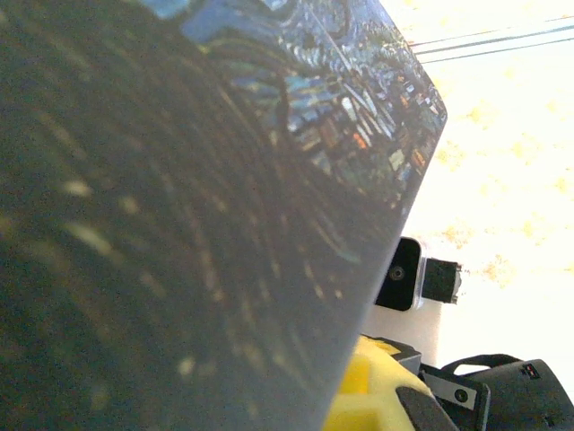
| pixel (371,395) depth | 6.1 centimetres. |
| further back: pixel (425,309) or pixel (508,32) | Pixel (508,32). |
| nearer the camera, pixel (548,234) or pixel (457,383) | Pixel (457,383). |
| camera-to-pixel (527,39) distance | 61.5 centimetres. |
